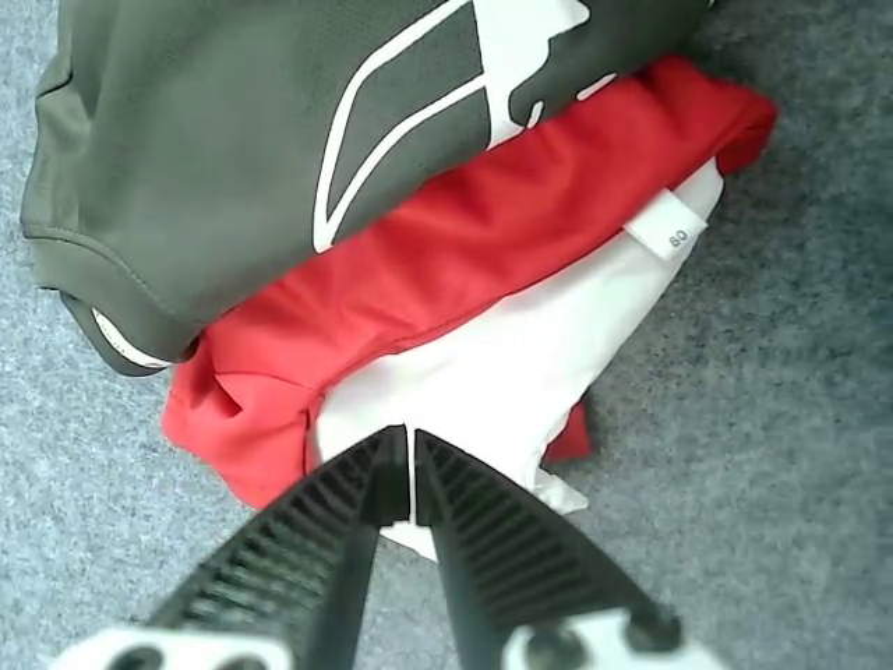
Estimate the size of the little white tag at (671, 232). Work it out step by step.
Real size ~ 1.5 cm
Edge pixels: (646, 206), (687, 248)
Size in the image = sqrt((687 - 646)**2 + (248 - 206)**2) = 59 px
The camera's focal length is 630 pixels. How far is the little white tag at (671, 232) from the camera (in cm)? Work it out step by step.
Depth = focal length * real size / size in the image = 630 * 1.5 / 59 = 16.0 cm
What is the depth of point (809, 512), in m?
0.219
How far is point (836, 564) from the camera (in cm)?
21.9
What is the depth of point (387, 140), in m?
0.158
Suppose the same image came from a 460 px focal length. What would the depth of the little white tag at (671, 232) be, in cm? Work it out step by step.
Depth = focal length * real size / size in the image = 460 * 1.5 / 59 = 11.7 cm
